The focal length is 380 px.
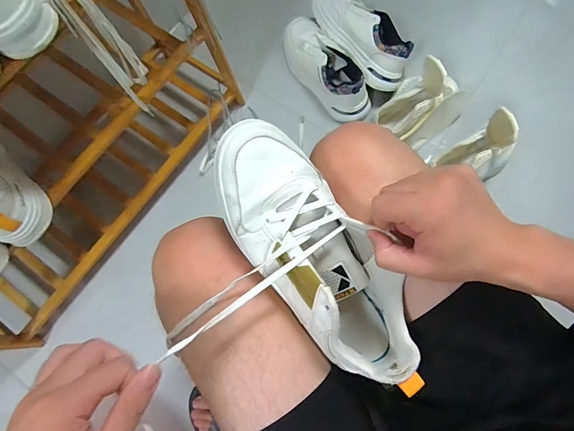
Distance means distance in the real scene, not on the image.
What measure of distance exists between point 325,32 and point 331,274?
2.314 ft

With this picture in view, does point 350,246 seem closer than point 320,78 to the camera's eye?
Yes

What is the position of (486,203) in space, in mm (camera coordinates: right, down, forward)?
(171, -11, 308)

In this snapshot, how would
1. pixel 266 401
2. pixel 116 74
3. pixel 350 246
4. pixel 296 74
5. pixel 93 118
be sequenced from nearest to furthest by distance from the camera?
pixel 266 401
pixel 350 246
pixel 116 74
pixel 93 118
pixel 296 74

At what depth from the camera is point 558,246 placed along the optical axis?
0.974ft

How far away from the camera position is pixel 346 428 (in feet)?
1.221

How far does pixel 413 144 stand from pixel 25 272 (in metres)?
0.898

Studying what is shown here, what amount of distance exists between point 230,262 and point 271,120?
0.597 metres

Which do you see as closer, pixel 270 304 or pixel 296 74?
pixel 270 304

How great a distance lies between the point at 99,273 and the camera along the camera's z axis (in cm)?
83.1

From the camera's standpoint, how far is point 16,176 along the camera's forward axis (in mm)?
622

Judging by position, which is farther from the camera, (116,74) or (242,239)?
(116,74)

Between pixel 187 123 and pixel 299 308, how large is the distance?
678 mm

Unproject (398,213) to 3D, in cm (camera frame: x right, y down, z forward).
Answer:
(9.2, -0.2, 30.1)

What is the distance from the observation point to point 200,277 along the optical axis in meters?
0.390

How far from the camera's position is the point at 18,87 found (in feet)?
2.342

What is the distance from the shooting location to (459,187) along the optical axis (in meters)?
0.296

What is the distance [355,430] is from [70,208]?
0.749 m

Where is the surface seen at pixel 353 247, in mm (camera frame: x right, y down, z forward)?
(71, 34, 391)

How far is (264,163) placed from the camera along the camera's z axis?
34.7 cm

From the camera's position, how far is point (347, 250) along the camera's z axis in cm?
37.3

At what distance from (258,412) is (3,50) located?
1.619ft

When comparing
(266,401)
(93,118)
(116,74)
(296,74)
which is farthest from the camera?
(296,74)
